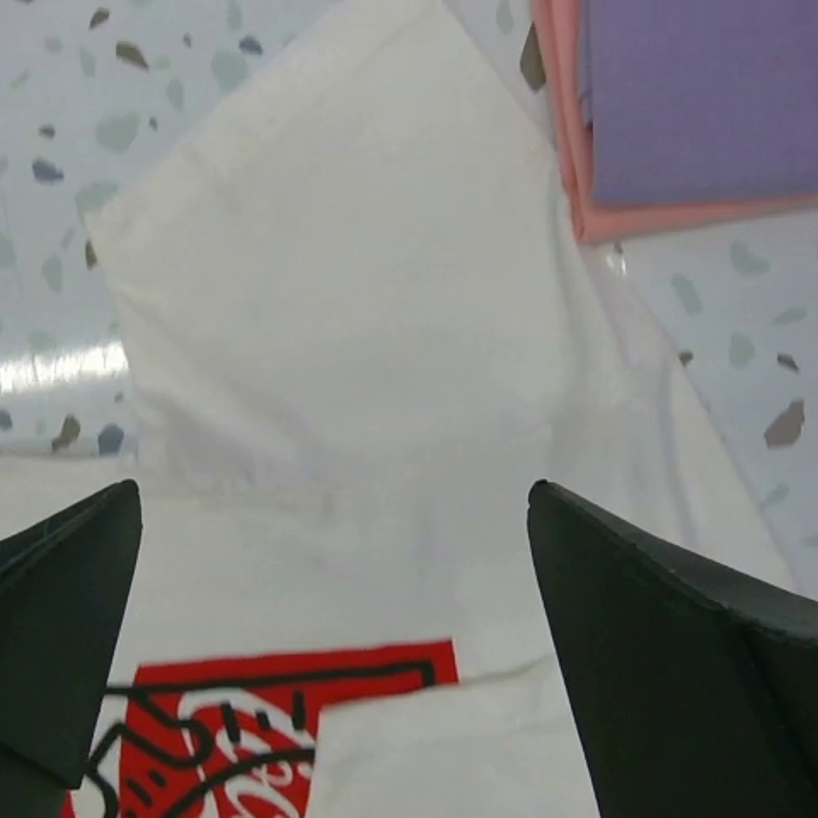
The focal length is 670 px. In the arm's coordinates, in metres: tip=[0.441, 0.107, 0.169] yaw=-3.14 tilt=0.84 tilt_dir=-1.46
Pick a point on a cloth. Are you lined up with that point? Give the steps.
Cloth: pixel (728, 101)
Where the gripper would land if lowered straight down: (376, 446)
Offset right in the picture: about 0.126 m
Offset up in the picture: about 0.126 m
Picture right, in the arm's axes = (cos(yaw), sin(yaw)) = (cos(-3.14), sin(-3.14)) = (-1.000, -0.002)
Picture up, in the arm's axes = (-sin(yaw), cos(yaw)) = (0.002, -1.000)
Move = offset right * picture right + offset up * picture up = 0.126 * (-1.000, -0.002) + 0.126 * (0.002, -1.000) = (-0.126, -0.126) m
New position = tip + move = (0.441, 0.107) + (-0.126, -0.126) = (0.315, -0.019) m
Distance to move = sqrt((-0.126)^2 + (-0.126)^2) = 0.178 m
Lined up (within 0.02 m)? 0.178 >= 0.02, so no
